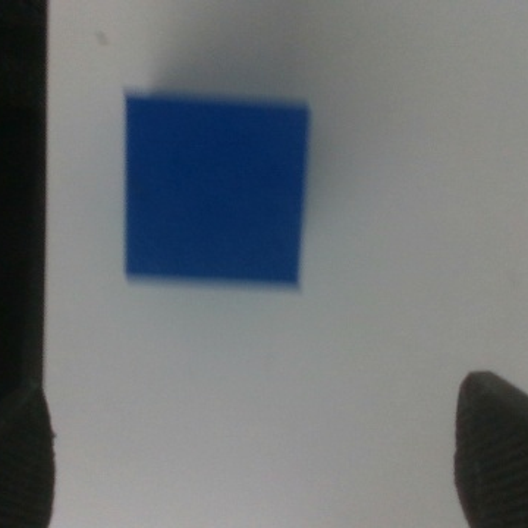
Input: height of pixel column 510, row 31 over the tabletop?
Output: about 0.0 centimeters
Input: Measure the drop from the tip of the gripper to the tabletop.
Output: about 12.4 centimeters
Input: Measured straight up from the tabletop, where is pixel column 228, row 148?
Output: about 5.5 centimeters
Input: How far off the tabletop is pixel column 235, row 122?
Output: about 5.5 centimeters
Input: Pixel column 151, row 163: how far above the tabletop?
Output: about 5.6 centimeters
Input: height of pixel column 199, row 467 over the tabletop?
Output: about 0.0 centimeters
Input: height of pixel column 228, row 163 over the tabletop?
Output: about 5.5 centimeters
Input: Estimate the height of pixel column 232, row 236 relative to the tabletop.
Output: about 5.5 centimeters
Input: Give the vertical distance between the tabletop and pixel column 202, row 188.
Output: about 5.5 centimeters
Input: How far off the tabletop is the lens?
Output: about 23.6 centimeters
